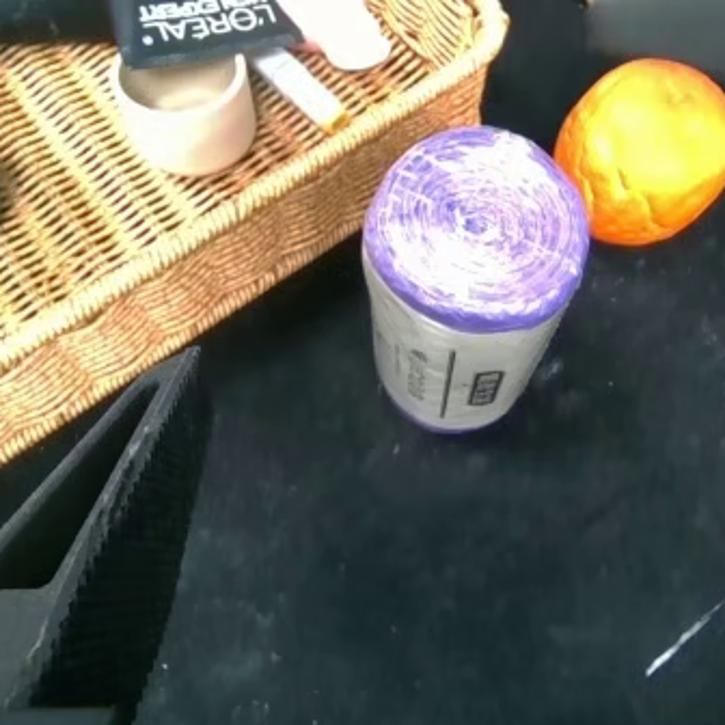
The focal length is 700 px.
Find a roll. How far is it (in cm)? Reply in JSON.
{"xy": [475, 229], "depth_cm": 19.4}
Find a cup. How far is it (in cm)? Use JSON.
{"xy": [158, 100], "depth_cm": 30.1}
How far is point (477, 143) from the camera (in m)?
0.203
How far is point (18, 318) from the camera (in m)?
0.292
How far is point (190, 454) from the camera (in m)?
0.112
